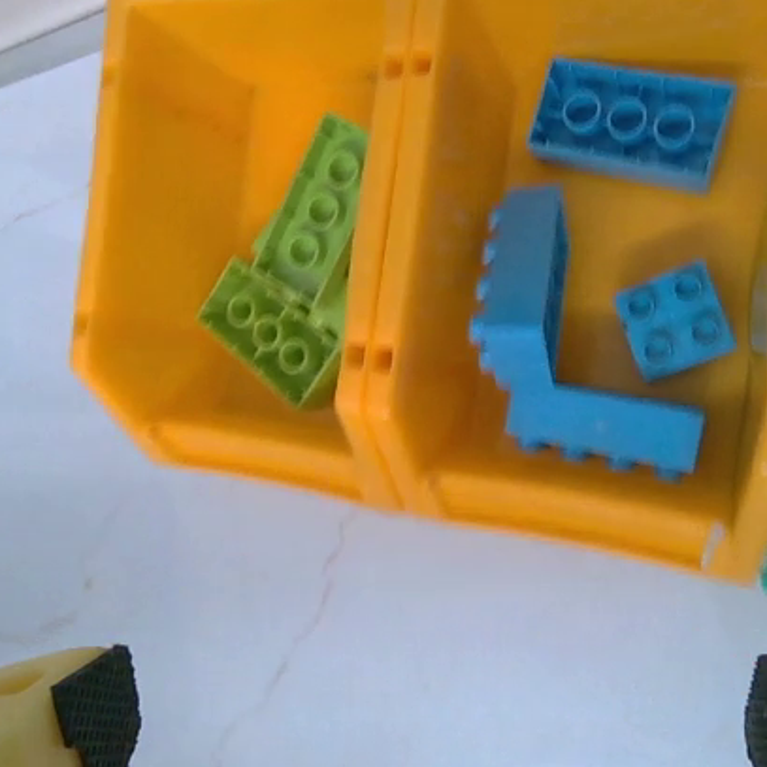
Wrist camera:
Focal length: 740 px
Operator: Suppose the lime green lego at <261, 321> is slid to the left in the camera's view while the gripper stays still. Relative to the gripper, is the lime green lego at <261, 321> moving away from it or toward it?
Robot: away from it
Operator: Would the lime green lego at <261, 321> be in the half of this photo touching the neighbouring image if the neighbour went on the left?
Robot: yes
